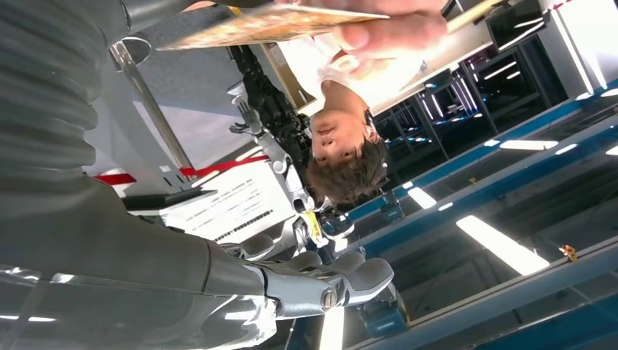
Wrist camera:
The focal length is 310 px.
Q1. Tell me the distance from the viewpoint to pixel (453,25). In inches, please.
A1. Pixel (453,25) sits about 89.7 inches away.

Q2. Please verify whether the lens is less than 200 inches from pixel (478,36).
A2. yes

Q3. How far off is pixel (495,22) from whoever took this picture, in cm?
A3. The camera is 238.4 centimeters from pixel (495,22).

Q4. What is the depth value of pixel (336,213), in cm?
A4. Pixel (336,213) sits about 203.3 centimeters away.

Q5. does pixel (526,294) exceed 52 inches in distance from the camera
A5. yes

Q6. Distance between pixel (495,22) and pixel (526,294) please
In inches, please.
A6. 77.6 inches or so.

